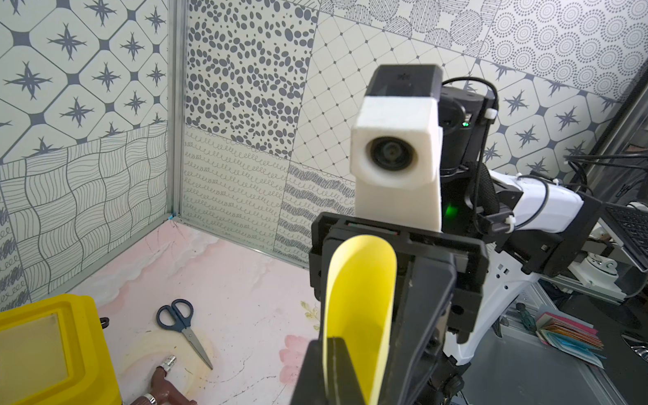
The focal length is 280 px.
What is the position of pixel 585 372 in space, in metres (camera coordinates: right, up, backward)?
(0.705, -0.429, -0.748)

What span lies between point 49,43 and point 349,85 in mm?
550

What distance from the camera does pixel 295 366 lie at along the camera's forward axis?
0.566m

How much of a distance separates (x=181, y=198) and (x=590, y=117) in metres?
1.104

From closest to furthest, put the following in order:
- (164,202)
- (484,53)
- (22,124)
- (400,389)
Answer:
(400,389) < (22,124) < (484,53) < (164,202)

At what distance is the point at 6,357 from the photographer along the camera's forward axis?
302mm

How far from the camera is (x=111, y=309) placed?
0.563 meters

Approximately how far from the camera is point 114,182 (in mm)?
655

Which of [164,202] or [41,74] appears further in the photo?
[164,202]

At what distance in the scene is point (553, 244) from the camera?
0.389 metres

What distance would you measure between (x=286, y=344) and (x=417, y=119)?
598 millimetres

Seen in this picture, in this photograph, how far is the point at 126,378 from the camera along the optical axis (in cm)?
47.2

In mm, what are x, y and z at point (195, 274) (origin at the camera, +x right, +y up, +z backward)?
(-319, -167, -691)

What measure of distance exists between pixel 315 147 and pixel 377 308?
666 mm

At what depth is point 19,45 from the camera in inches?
16.08

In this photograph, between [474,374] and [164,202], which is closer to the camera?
[474,374]

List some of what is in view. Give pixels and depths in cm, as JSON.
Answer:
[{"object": "yellow-and-black toolbox", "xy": [21, 364], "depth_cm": 30.0}, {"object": "brown tap fitting", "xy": [163, 394], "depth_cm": 44.6}]

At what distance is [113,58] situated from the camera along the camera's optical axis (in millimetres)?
561
